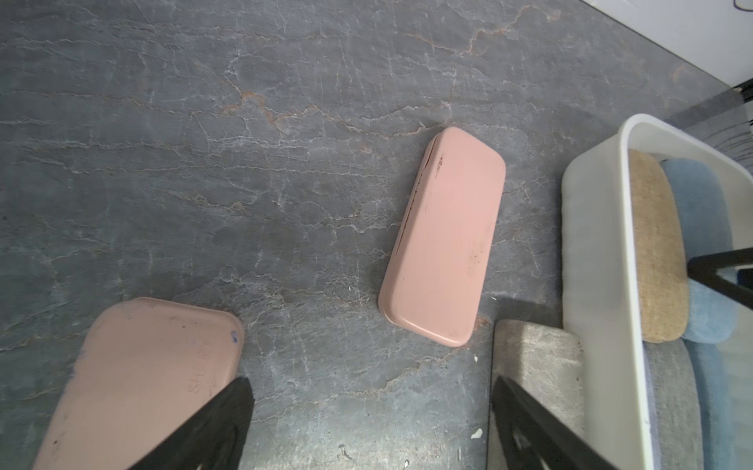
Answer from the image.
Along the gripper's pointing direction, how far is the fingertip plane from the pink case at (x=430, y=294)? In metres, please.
Approx. 0.089 meters.
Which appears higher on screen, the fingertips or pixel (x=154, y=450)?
The fingertips are higher in the image.
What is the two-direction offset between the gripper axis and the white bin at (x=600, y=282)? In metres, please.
It's 0.192 meters right and 0.045 meters down.
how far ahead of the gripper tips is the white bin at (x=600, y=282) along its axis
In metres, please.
Roughly 0.120 meters.
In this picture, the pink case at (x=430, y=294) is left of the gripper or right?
The pink case at (x=430, y=294)? right.
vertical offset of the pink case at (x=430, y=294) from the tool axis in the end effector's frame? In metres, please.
It's 0.031 meters down in the gripper's frame.
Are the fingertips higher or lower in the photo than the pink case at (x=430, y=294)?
In the photo, the fingertips appear lower than the pink case at (x=430, y=294).
